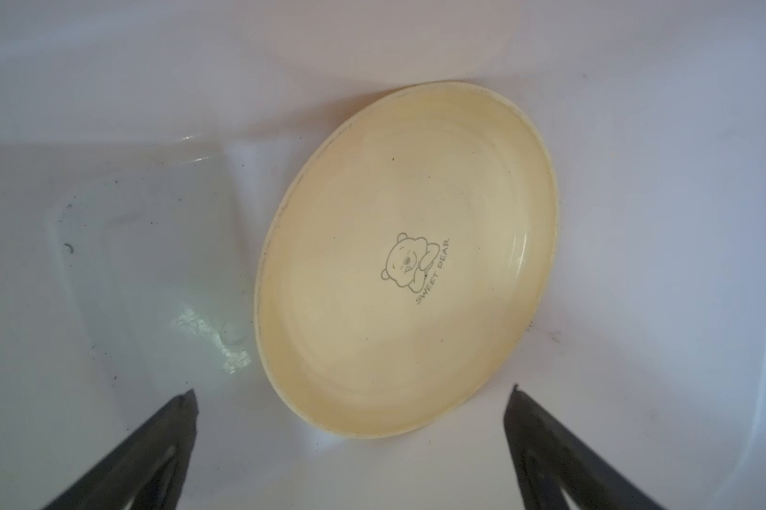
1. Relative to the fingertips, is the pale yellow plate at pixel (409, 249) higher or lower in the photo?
higher
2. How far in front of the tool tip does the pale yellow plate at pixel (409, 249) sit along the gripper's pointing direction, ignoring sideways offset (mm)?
106 millimetres
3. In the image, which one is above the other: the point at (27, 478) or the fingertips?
the fingertips
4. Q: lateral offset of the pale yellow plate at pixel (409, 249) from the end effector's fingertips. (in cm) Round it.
right by 4 centimetres
